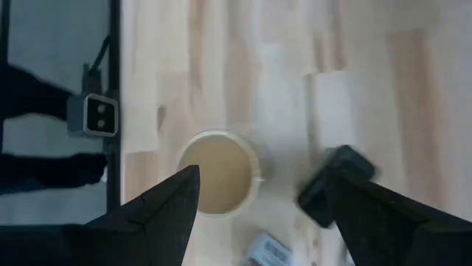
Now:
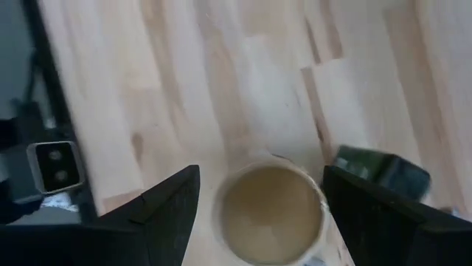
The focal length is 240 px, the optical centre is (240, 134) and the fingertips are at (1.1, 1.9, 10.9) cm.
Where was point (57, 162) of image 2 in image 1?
[101, 114]
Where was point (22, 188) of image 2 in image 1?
[75, 125]
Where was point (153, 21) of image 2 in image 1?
[194, 23]
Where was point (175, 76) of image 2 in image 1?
[201, 68]
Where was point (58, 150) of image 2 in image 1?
[104, 106]
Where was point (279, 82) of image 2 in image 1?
[283, 83]
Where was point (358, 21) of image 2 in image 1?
[364, 40]
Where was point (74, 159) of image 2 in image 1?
[113, 116]
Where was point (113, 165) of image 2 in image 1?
[140, 127]
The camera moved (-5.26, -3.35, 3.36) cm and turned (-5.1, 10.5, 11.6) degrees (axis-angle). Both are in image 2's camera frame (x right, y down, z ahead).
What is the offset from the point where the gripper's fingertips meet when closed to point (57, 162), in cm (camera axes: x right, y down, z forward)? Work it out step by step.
Match in image 1: (101, 114)
Lens distortion: small
With the camera's turn undone = (101, 114) rotated by (5.1, -10.5, -11.6) degrees = (30, 126)
Shift in y = 126 - 162 = -36 px
Pixels from centre = 126 - 134 = -8 px
Depth = (focal length * move down - pixels from centre * move ahead) / shift = (240 * (-3.35) - (-8) * 3.36) / (-36) = (-804 - (-26.88)) / (-36) = -777.12 / (-36) = 21.6 cm
Right of the camera: about -16.7 cm
Down from the camera: about 2.6 cm
Offset = (right, down, depth) - fingertips = (-16.7, 2.6, 21.6) - (1.1, 1.9, 10.9) = (-17.8, 0.7, 10.7) cm
Is that point where the fingertips would close? no
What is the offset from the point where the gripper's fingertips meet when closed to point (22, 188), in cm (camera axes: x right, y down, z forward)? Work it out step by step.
Match in image 1: (75, 125)
Lens distortion: small
With the camera's turn undone = (75, 125) rotated by (5.1, -10.5, -11.6) degrees = (0, 144)
Shift in y = 144 - 188 = -44 px
Pixels from centre = 144 - 134 = 10 px
Depth = (focal length * move down - pixels from centre * move ahead) / shift = (240 * (-3.35) - 10 * 3.36) / (-44) = (-804 - 33.6) / (-44) = -837.6 / (-44) = 19.0 cm
Right of the camera: about -17.5 cm
Down from the camera: about 4.4 cm
Offset = (right, down, depth) - fingertips = (-17.5, 4.4, 19.0) - (1.1, 1.9, 10.9) = (-18.6, 2.5, 8.1) cm
Is that point where the fingertips would close? no
